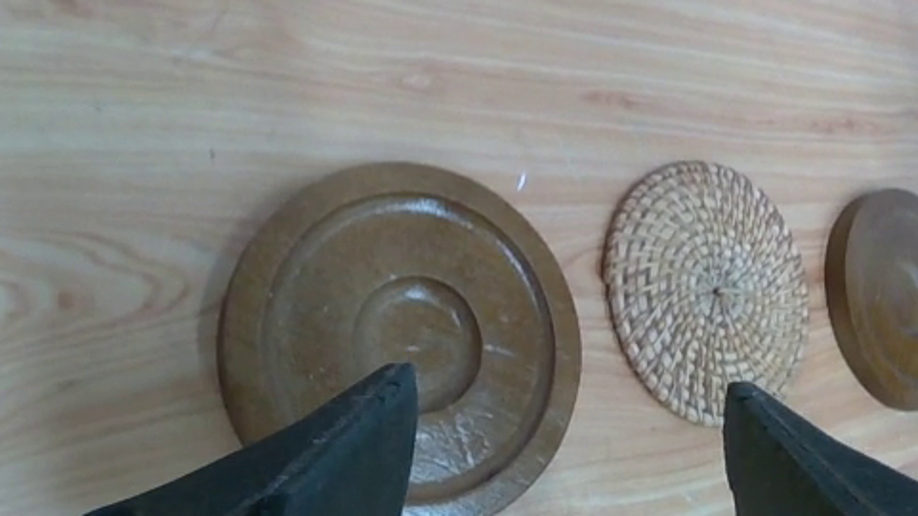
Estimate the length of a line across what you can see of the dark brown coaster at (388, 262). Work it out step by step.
Physical size ≈ 10.9 cm
Opposite edges: (248, 245), (563, 432)
Apparent size = sqrt((563 - 248)^2 + (432 - 245)^2) = 366 px
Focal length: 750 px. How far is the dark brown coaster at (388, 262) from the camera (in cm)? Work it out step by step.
Depth = focal length * physical size / apparent size = 750 * 10.9 / 366 = 22.3 cm
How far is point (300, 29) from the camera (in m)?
0.23
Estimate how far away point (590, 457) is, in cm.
25.5
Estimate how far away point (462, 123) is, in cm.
25.0
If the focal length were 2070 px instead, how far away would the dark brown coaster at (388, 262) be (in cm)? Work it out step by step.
Depth = focal length * physical size / apparent size = 2070 * 10.9 / 366 = 61.6 cm
